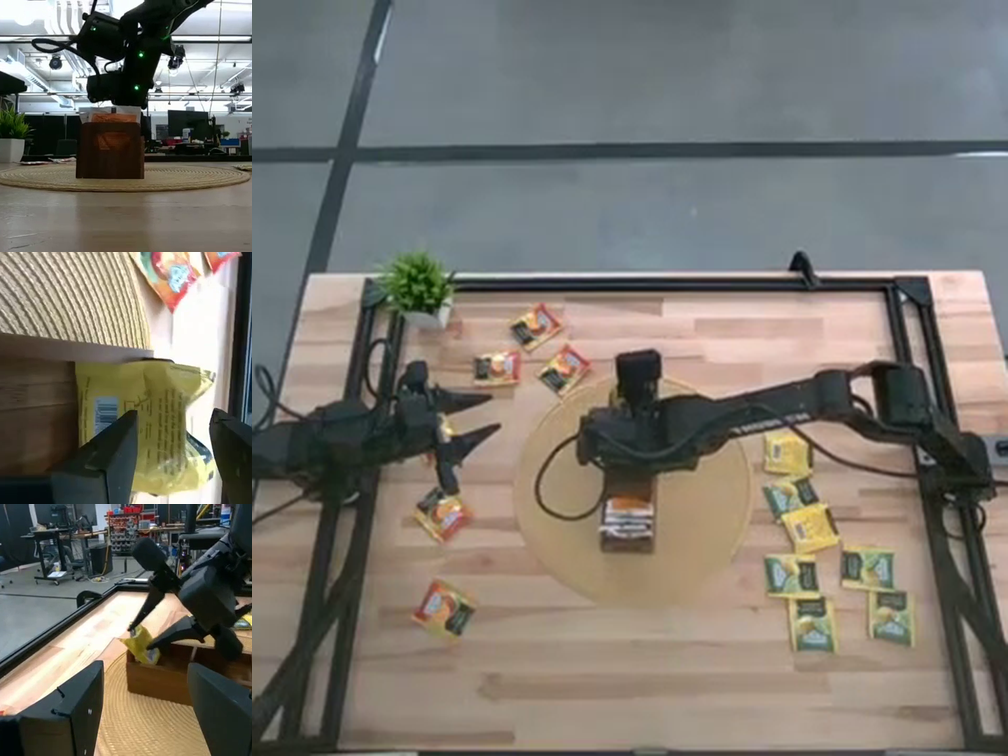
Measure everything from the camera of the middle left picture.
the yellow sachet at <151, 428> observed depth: 11 cm
